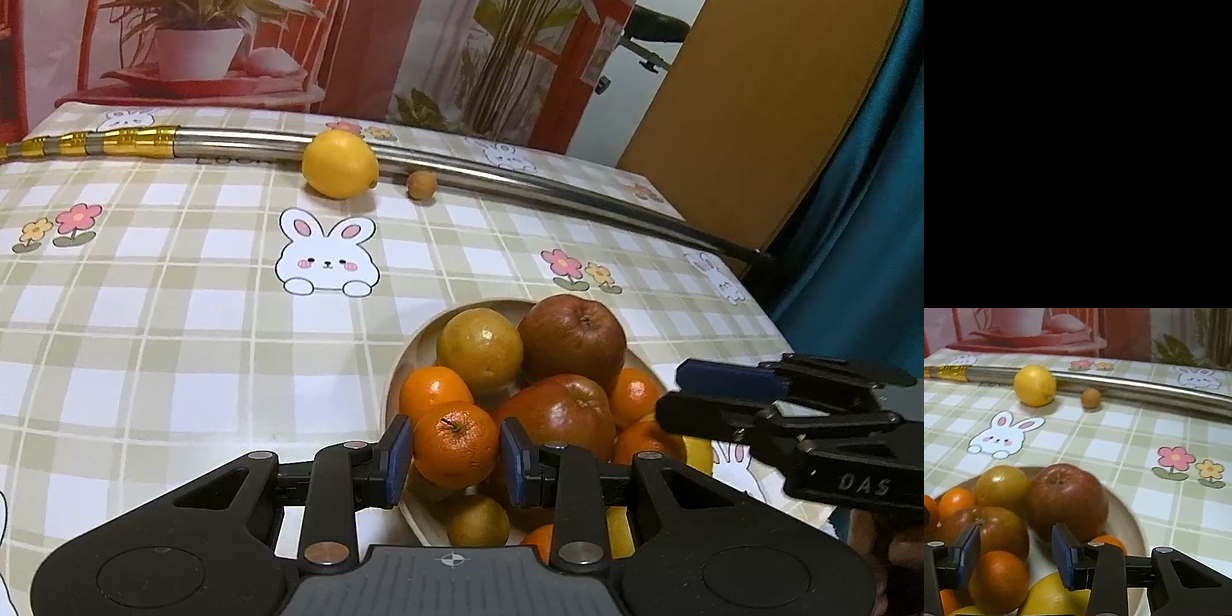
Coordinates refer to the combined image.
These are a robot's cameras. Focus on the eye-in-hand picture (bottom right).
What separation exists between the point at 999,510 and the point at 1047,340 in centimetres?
64.7

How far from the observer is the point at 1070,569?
0.101 metres

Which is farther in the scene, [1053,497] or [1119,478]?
[1119,478]

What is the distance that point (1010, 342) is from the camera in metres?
0.775

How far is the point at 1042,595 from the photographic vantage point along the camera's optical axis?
16.5cm

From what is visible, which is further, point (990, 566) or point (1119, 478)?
point (1119, 478)

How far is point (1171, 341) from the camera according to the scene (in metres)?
0.675

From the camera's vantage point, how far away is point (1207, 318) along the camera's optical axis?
0.608 meters

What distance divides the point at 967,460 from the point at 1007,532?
17.6cm

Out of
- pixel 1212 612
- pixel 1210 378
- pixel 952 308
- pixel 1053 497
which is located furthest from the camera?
pixel 952 308

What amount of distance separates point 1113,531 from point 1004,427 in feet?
0.695

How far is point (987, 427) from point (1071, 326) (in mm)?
446

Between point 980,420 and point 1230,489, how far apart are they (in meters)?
0.319

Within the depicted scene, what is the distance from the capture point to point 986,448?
354mm

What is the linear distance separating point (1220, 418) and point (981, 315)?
2.163 feet

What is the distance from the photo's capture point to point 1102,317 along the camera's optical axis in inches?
26.84

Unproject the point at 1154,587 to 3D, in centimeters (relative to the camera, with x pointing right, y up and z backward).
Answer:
(2.4, -3.7, -8.8)

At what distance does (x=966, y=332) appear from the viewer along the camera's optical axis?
782 mm

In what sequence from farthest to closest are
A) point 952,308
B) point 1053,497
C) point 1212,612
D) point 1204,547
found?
point 952,308
point 1204,547
point 1053,497
point 1212,612

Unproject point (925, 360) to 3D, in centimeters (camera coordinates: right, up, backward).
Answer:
(-34.9, 24.2, -64.4)

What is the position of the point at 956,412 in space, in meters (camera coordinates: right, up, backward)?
(-0.175, 0.072, -0.427)

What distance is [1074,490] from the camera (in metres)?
0.214

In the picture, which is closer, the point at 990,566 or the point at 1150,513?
the point at 990,566
